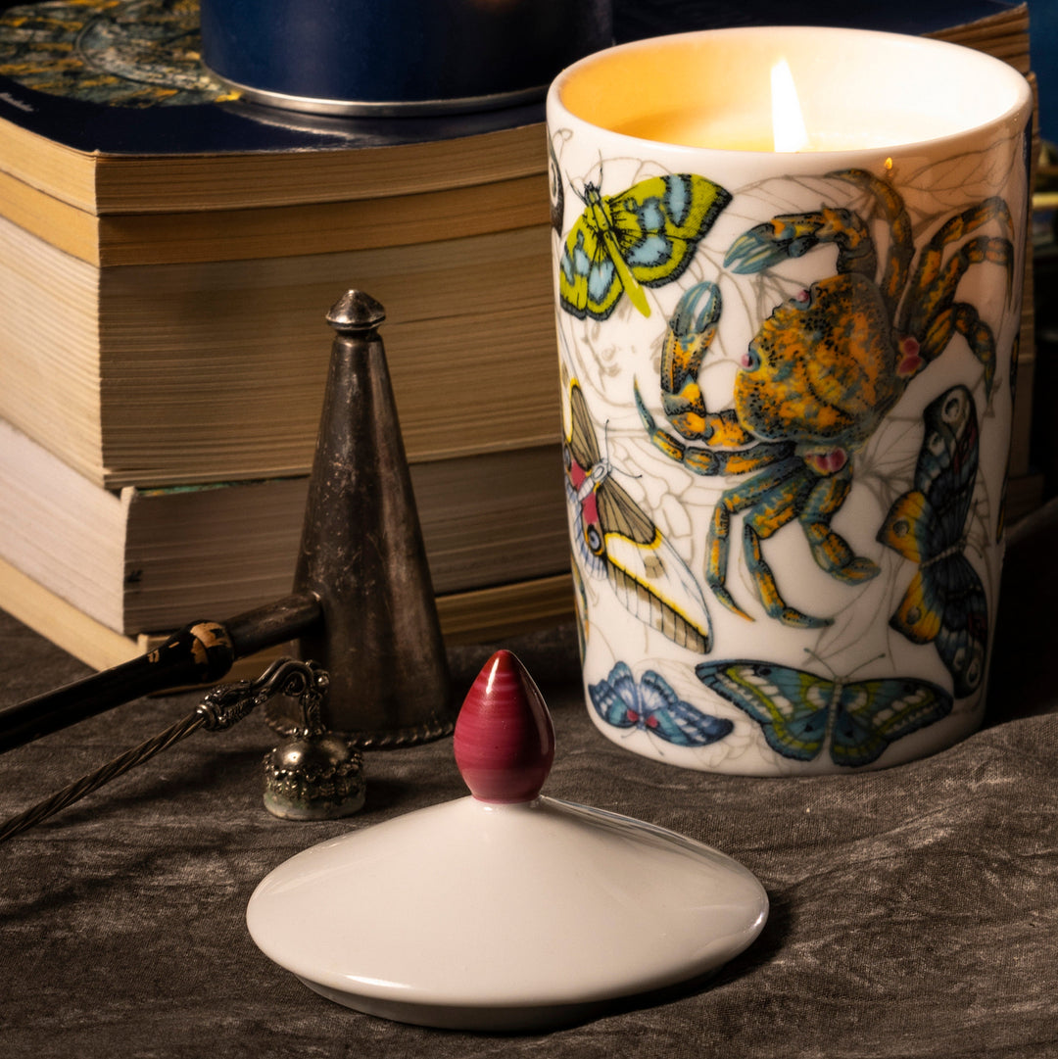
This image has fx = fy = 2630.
Q1. If I drew a straight line from the white ceramic candle vessel at pixel (786, 388) to the pink finial knob on lid at pixel (504, 734), how long would it be?
1) 8 cm
2) 5 cm
A1. 1

Q2. How distant is pixel (6, 894) from the porcelain lid at pixel (501, 893)?
1) 25 cm
2) 9 cm
3) 41 cm
4) 15 cm
A2. 2

Q3. Depth of the pink finial knob on lid at pixel (504, 734) from the viewer?
1) 106 cm
2) 169 cm
3) 41 cm
4) 66 cm
A3. 3

Q4. Answer this for the image: pixel (46, 582) closer to the camera than the porcelain lid at pixel (501, 893)?
1) No
2) Yes
A4. 1

Q5. Which is further into the scene, pixel (6, 894) or pixel (32, 90)?
1) pixel (32, 90)
2) pixel (6, 894)
A5. 1

